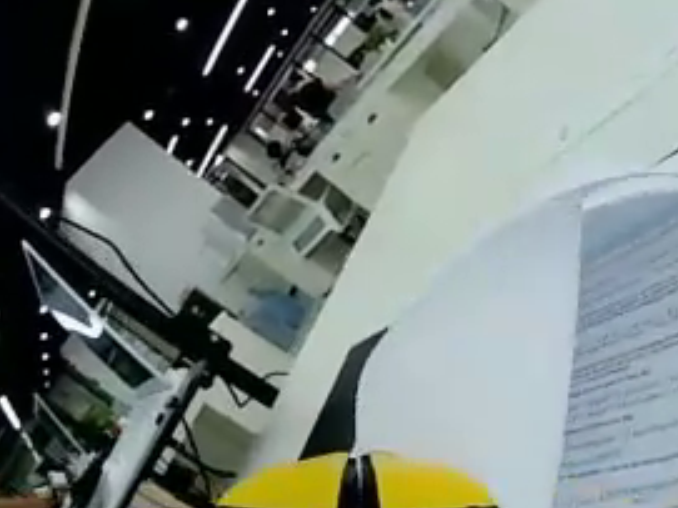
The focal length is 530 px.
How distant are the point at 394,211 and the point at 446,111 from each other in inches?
10.67

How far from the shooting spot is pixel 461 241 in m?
0.503

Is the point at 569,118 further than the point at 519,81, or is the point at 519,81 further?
the point at 519,81

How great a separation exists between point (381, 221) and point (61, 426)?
3.831 ft

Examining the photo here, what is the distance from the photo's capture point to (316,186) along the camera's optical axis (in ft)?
11.224

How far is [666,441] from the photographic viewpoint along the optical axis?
16.2 cm

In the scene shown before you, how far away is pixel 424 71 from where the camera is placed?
291.8 cm

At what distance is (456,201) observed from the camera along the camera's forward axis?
0.589 meters

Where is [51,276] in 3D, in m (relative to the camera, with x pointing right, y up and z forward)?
(-0.342, -0.030, 0.566)

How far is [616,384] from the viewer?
0.676 ft

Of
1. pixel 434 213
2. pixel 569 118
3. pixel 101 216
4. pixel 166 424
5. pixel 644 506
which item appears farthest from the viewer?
pixel 101 216

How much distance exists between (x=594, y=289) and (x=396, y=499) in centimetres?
21.2

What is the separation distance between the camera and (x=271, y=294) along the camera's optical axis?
168.01 inches

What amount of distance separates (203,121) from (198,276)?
188.3cm

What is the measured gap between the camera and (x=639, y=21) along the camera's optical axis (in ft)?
1.403

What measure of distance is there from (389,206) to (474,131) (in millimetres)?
212

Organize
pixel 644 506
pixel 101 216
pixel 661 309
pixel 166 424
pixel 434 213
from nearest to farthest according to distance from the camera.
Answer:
pixel 644 506, pixel 661 309, pixel 166 424, pixel 434 213, pixel 101 216

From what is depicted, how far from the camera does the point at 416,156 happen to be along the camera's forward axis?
93.9cm

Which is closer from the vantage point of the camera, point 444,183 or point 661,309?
point 661,309

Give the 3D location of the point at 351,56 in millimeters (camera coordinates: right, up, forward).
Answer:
(128, 2068, 5289)

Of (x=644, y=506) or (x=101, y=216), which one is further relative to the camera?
(x=101, y=216)

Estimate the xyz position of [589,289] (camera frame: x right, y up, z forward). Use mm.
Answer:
(136, -20, 266)

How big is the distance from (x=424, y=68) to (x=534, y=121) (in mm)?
2585
